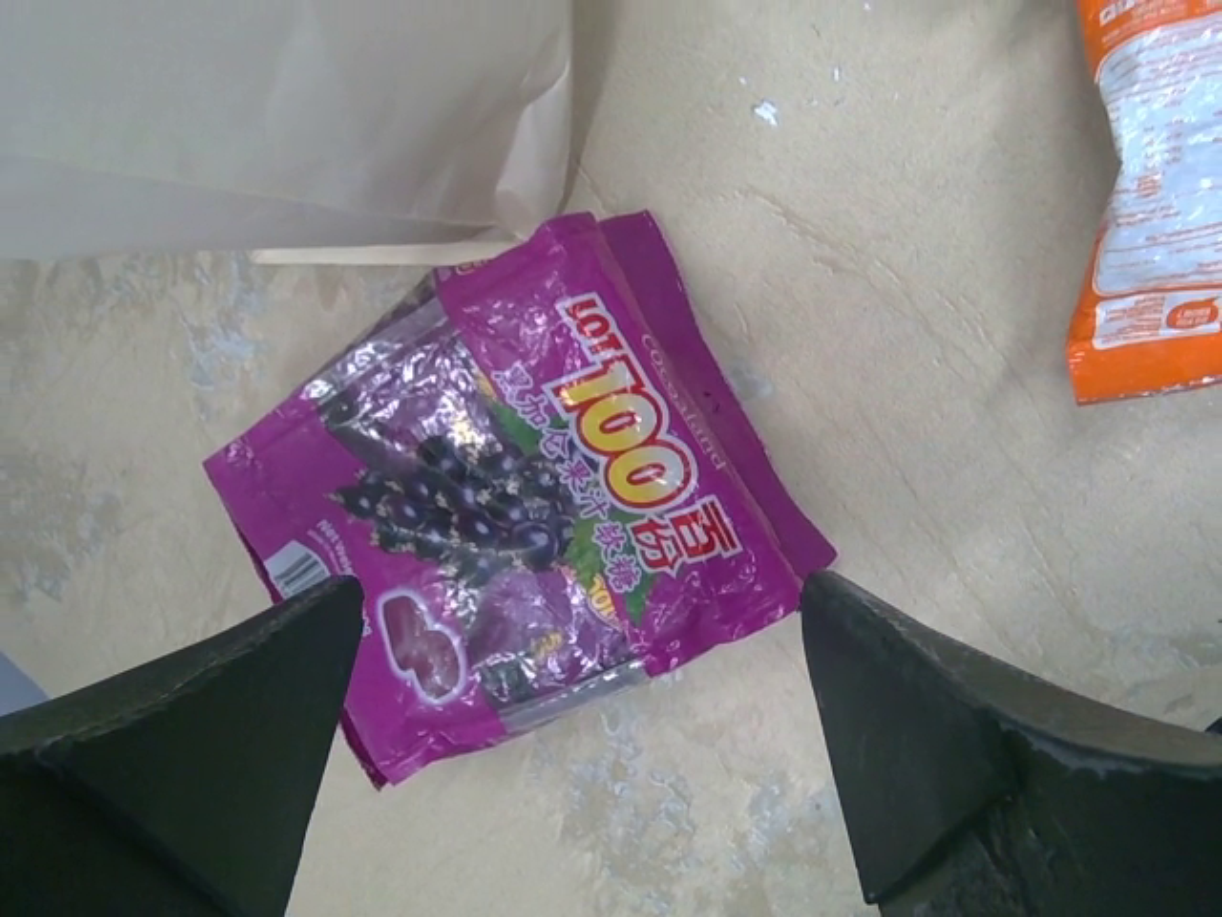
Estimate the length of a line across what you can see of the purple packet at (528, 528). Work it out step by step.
Physical span ~ 13.0 cm
Edges: (407, 298), (614, 690)
Span in the image = sqrt((614 - 407)**2 + (690 - 298)**2) = 443 px
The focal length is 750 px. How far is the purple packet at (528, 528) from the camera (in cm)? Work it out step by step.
Distance = focal length * physical span / span in the image = 750 * 13.0 / 443 = 22.0 cm
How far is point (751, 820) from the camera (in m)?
0.277
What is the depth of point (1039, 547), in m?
0.232
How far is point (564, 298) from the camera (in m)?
0.205
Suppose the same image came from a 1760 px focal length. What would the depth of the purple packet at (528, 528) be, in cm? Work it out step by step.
Distance = focal length * physical span / span in the image = 1760 * 13.0 / 443 = 51.6 cm
